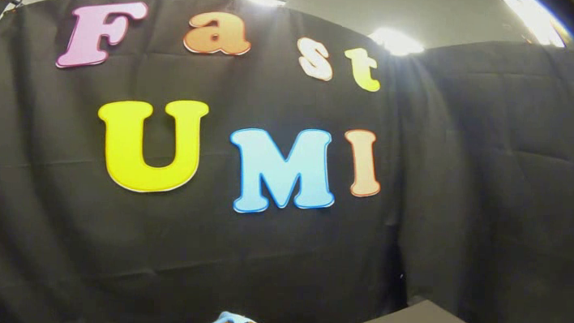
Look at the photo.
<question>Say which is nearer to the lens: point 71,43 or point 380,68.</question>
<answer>point 71,43</answer>
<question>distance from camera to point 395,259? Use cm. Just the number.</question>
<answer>110.0</answer>
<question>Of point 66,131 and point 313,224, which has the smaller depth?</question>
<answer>point 66,131</answer>
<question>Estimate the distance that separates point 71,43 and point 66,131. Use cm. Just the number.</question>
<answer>33.6</answer>
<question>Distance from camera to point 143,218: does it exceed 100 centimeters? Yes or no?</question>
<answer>No.</answer>
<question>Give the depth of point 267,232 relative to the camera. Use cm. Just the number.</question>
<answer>84.1</answer>
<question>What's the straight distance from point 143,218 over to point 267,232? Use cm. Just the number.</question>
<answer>40.3</answer>
